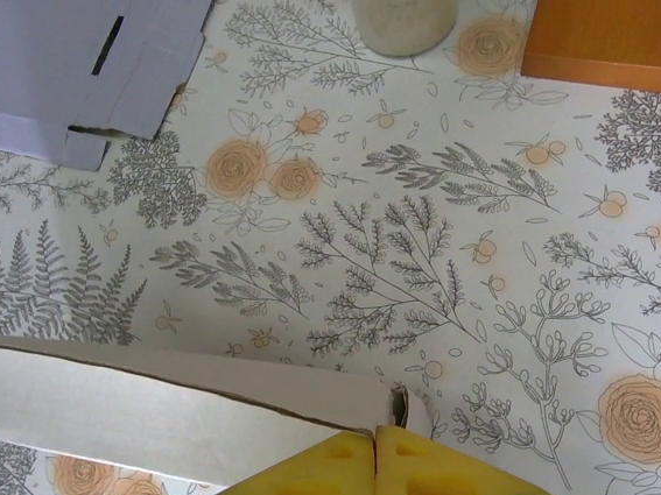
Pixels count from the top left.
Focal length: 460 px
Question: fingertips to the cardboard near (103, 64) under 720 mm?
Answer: Yes

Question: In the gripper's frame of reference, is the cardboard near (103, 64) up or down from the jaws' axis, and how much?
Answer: Up by 75 mm

